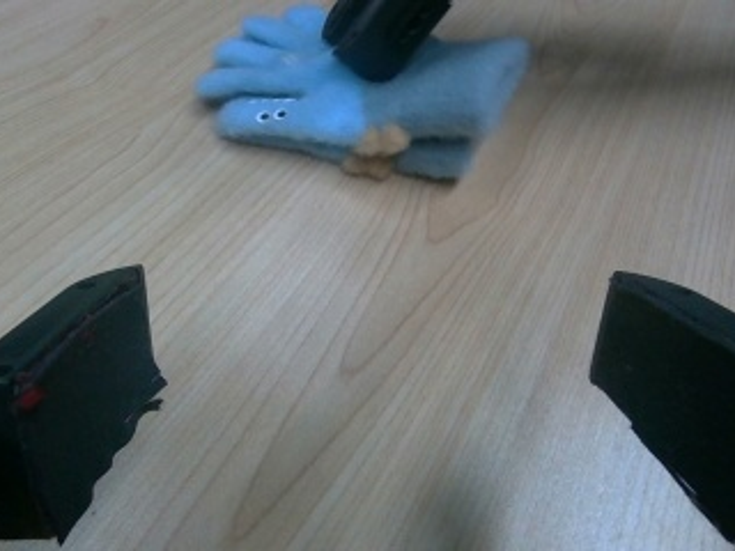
- Is the point at (x=95, y=503) nearer to the camera than the blue gloves near (x=361, y=97), or the other way round? Return JSON.
- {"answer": "point at (x=95, y=503)"}
- Tell me the distance between the point at (x=161, y=200) and the blue gloves near (x=361, y=97). In mm, please. Return JSON.
- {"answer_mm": 86}
- Based on this photo, what's the distance between the point at (x=430, y=210) and the point at (x=95, y=503) in mm? Return JSON.
- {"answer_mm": 138}
